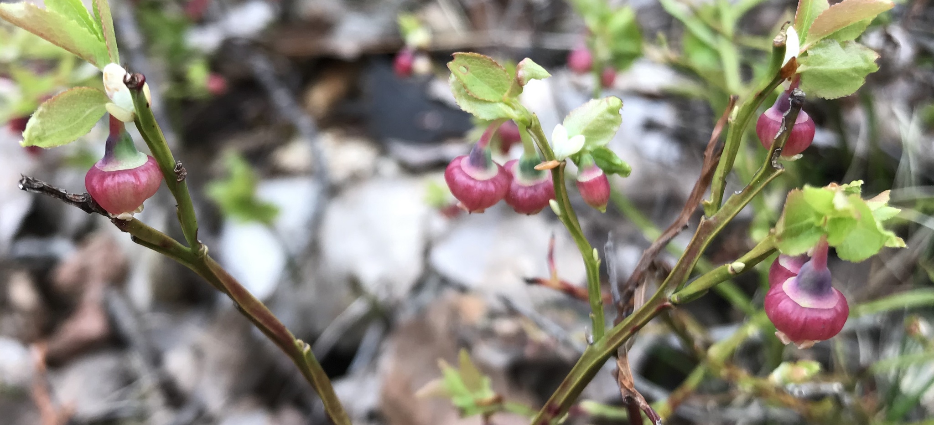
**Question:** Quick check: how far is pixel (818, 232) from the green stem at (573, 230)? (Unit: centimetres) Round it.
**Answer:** About 2 centimeters.

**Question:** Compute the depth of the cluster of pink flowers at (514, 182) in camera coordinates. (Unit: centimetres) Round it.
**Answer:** About 6 centimeters.

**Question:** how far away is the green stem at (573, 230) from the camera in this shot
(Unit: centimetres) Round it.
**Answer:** About 6 centimeters.

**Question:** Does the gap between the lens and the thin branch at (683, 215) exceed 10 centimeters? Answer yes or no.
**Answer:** No.

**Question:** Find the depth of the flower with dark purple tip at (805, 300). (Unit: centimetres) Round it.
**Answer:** About 5 centimeters.

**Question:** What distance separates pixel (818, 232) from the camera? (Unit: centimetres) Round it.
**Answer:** About 5 centimeters.

